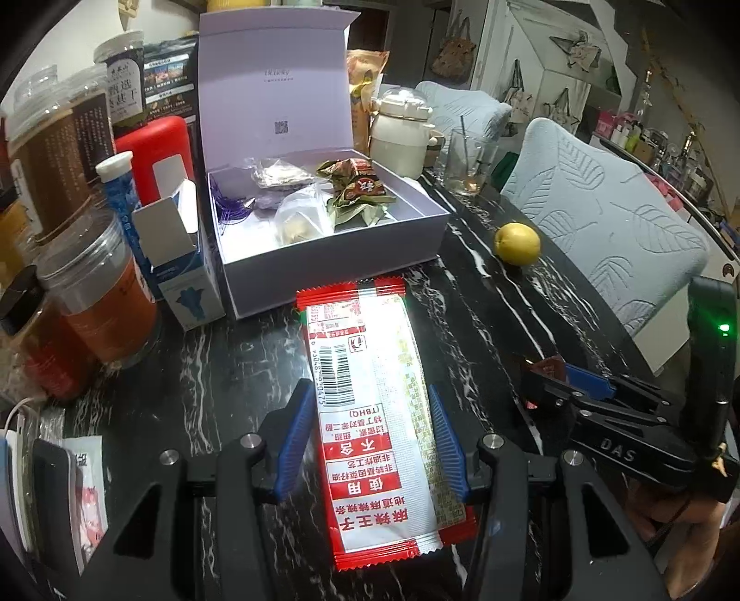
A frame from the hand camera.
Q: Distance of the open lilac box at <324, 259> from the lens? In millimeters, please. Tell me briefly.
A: The camera is separated from the open lilac box at <324, 259> by 230mm.
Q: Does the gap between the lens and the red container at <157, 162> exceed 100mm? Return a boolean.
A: true
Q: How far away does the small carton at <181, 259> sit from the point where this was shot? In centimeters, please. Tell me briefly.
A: From the lens, the small carton at <181, 259> is about 16.4cm away.
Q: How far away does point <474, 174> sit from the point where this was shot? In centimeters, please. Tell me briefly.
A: The distance between the lens and point <474, 174> is 42.0cm.
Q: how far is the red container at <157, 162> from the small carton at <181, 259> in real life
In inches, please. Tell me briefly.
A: The Euclidean distance from the small carton at <181, 259> to the red container at <157, 162> measures 4.9in.
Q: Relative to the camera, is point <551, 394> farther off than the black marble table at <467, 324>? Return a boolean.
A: false
